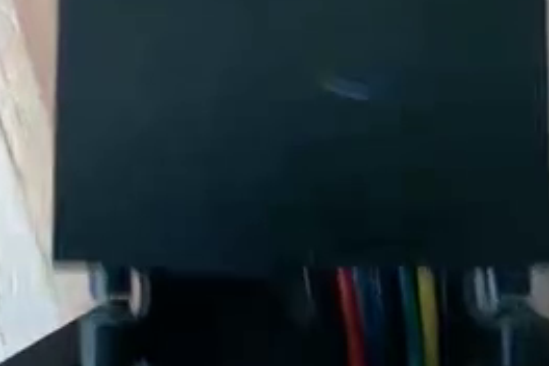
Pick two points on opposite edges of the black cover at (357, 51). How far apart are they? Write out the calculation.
True size ≈ 5.3 cm
Endpoints: (59, 51), (543, 51)
Size in pixels = 543 − 59 = 484 px
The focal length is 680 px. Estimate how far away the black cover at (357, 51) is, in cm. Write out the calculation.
Distance from the camera = focal length × true size / size in pixels = 680 × 5.3 / 484 = 7.4 cm
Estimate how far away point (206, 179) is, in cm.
7.2
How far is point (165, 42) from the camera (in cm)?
7.3
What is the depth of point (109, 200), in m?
0.073
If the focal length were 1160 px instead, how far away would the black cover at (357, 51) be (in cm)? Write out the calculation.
Distance from the camera = focal length × true size / size in pixels = 1160 × 5.3 / 484 = 12.7 cm
